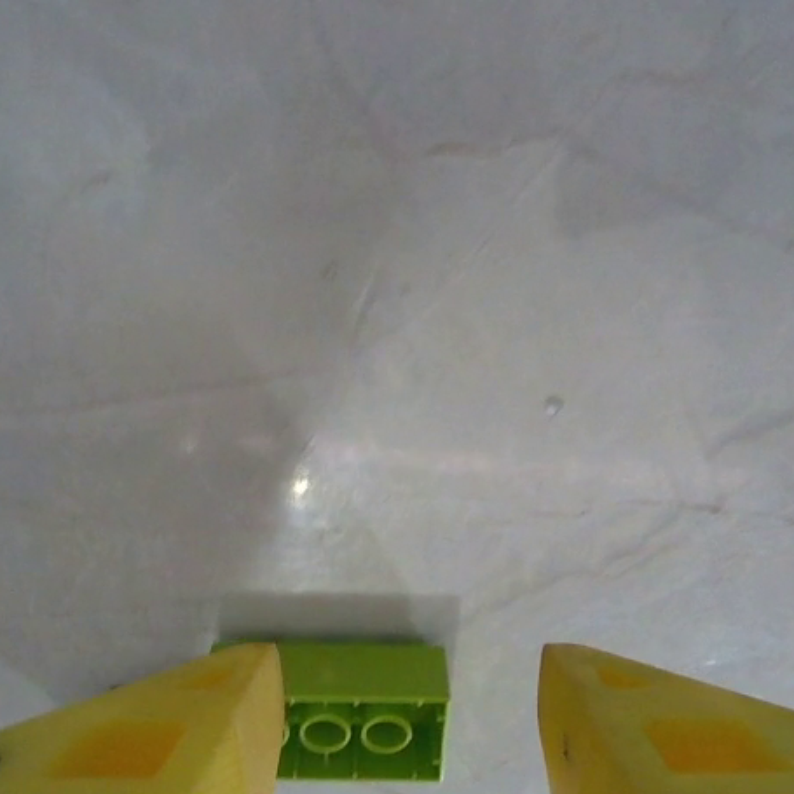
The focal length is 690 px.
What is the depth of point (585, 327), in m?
0.156
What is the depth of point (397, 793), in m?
0.219
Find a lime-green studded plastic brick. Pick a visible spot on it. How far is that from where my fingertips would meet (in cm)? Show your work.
Where the fingertips would meet: pixel (409, 680), depth ≈ 9.3 cm
Lime-green studded plastic brick: pixel (353, 716), depth ≈ 17.6 cm
Forward = object depth - fingertip depth = 17.6 - 9.3 = 8.3 cm
Right of the fingertips ≈ -1.4 cm
Down from the fingertips ≈ 4.1 cm
Total distance = √(forward² + right² + down²) = √(8.3² + (-1.4)² + 4.1²) = 9.4 cm
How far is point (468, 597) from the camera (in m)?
0.187
